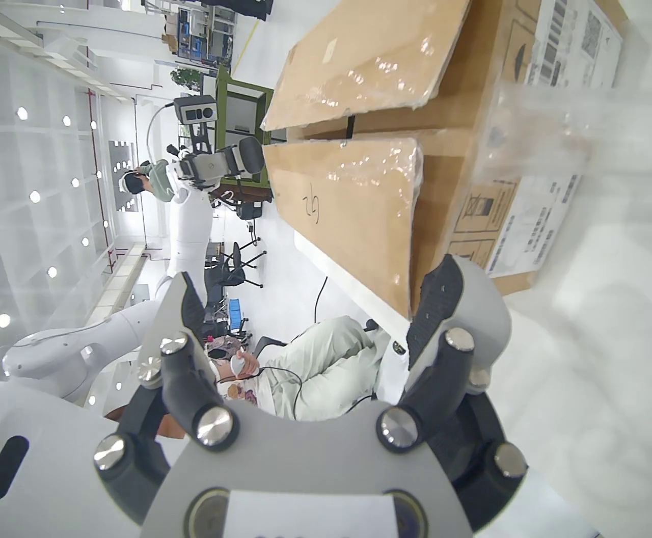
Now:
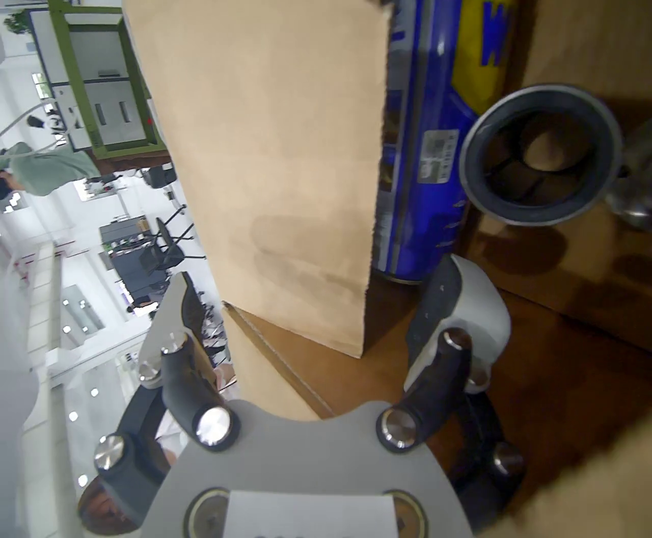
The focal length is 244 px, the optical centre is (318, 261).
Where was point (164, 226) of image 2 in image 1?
[238, 250]
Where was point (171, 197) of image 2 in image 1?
[251, 230]
